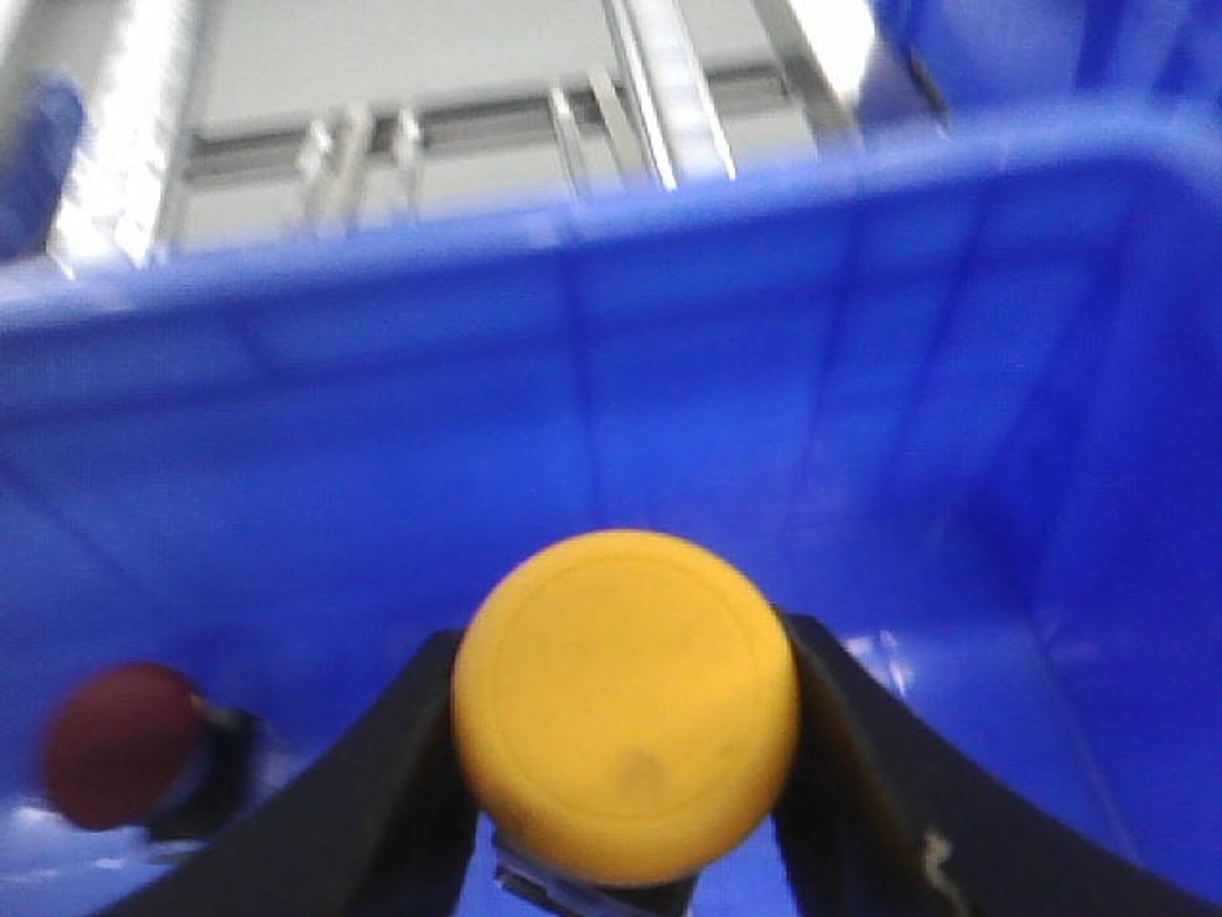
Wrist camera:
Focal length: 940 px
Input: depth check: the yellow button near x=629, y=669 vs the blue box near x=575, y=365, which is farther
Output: blue box
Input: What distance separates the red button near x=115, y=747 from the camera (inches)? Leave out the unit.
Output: 8.9
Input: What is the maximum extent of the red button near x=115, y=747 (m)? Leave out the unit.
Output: 0.055
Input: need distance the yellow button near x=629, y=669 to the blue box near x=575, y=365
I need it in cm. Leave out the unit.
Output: 13.5
